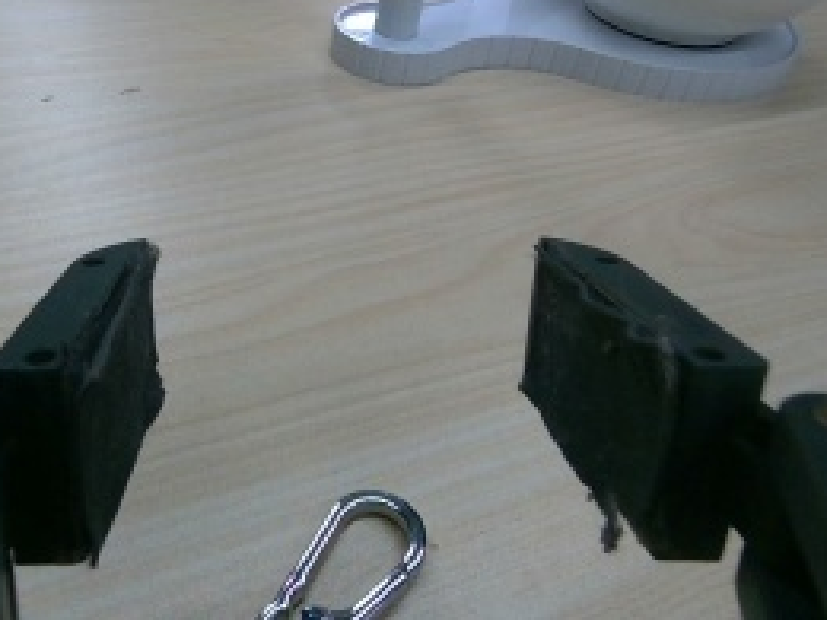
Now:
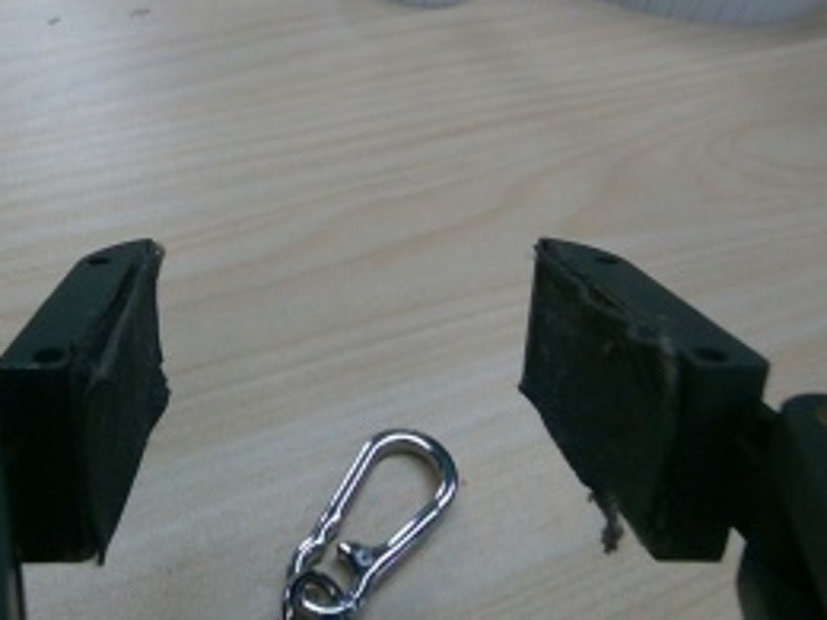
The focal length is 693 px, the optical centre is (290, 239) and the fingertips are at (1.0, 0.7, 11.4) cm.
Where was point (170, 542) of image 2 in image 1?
[130, 605]
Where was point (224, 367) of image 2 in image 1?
[194, 428]
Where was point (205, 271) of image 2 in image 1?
[180, 334]
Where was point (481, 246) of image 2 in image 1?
[456, 310]
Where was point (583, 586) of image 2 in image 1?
out of view
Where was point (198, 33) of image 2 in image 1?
[186, 109]
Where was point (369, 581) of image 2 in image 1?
out of view
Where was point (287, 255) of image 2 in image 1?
[263, 319]
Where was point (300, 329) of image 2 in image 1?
[272, 390]
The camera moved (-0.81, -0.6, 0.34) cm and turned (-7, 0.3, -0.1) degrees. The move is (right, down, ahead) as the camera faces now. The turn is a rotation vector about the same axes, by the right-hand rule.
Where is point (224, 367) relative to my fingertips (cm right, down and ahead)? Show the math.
Same point in image 1: (194, 428)
Lens distortion: small
Corrected for the turn = (194, 428) rotated by (7, -0.3, 0.1) degrees = (193, 339)
Parallax in x = 193 - 224 = -31 px
Pixels from centre = 193 - 290 = -97 px
Depth = (focal length · move right - pixels from centre · move ahead) / parallax = (693 · (-0.81) - (-97) · 0.34) / (-31) = (-561.33 - (-32.98)) / (-31) = -528.35 / (-31) = 17.0 cm
Right of the camera = (x - centre x) · depth / focal length = (224 - 290) · 17.0 / 693 = -1.6 cm
Down from the camera = (y - centre y) · depth / focal length = (367 - 239) · 17.0 / 693 = 3.1 cm
From the fingertips = (right, down, depth) - fingertips = (-1.6, 3.1, 17.0) - (1.0, 0.7, 11.4) = (-2.6, 2.4, 5.6) cm
If I closed now, would that point be between the fingertips? no
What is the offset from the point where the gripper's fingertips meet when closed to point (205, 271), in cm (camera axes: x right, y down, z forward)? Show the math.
Same point in image 1: (180, 334)
Lens distortion: small
Corrected for the turn = (180, 334) rotated by (7, -0.3, 0.1) degrees = (177, 249)
Parallax in x = 177 - 205 = -28 px
Pixels from centre = 177 - 290 = -113 px
Depth = (focal length · move right - pixels from centre · move ahead) / parallax = (693 · (-0.81) - (-113) · 0.34) / (-28) = (-561.33 - (-38.42)) / (-28) = -522.91 / (-28) = 18.7 cm
Right of the camera = (x - centre x) · depth / focal length = (205 - 290) · 18.7 / 693 = -2.3 cm
Down from the camera = (y - centre y) · depth / focal length = (271 - 239) · 18.7 / 693 = 0.9 cm
From the fingertips = (right, down, depth) - fingertips = (-2.3, 0.9, 18.7) - (1.0, 0.7, 11.4) = (-3.3, 0.2, 7.3) cm
If I closed now, would that point be between the fingertips? no
